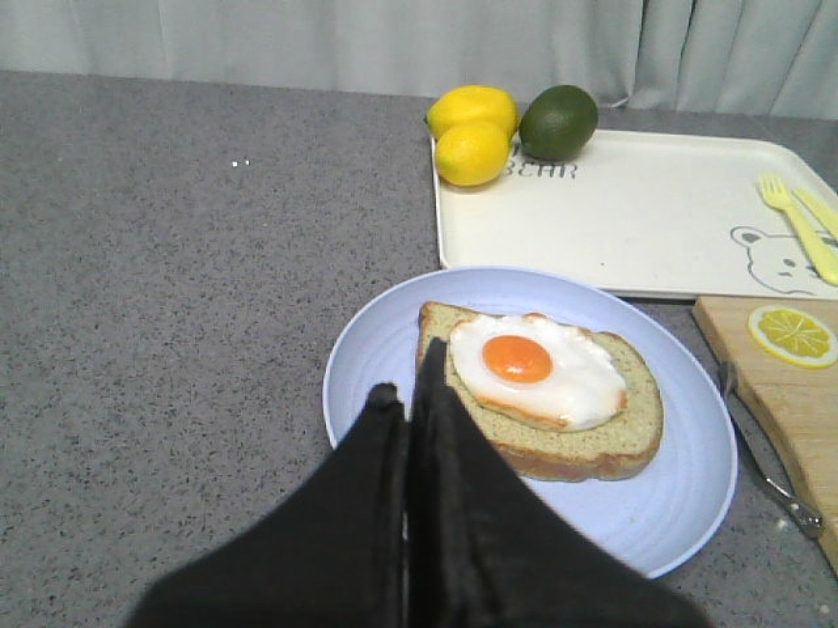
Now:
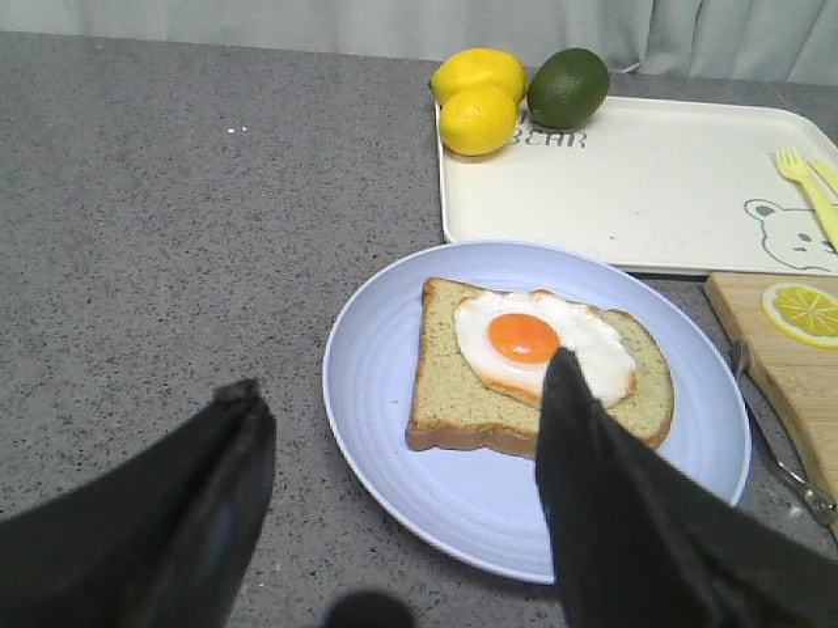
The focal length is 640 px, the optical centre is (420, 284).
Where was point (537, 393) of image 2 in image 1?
[530, 410]
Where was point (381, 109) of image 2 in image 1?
[379, 142]
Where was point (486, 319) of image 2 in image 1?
[481, 341]
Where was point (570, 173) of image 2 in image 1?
[561, 202]
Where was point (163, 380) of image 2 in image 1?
[167, 401]
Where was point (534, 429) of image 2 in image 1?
[528, 446]
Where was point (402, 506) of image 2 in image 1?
hidden
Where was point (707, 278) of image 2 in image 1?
[695, 301]
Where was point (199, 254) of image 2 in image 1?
[203, 281]
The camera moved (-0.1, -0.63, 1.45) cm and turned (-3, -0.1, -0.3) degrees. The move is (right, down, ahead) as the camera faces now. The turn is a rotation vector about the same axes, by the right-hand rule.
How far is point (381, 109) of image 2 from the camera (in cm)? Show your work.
Same point in image 1: (379, 142)
Lens distortion: small
Without the rotation = (379, 142) rotated by (3, 0.1, 0.3) degrees = (380, 106)
Disparity in y = 106 - 109 = -3 px, too small to triangulate
Depth by eye: about 61.9 cm
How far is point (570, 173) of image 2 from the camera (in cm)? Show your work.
Same point in image 1: (561, 202)
Lens distortion: small
Without the rotation = (561, 202) rotated by (3, 0.1, 0.3) degrees = (564, 168)
Disparity in x = 564 - 570 = -6 px, too small to triangulate
Depth by eye: about 55.7 cm
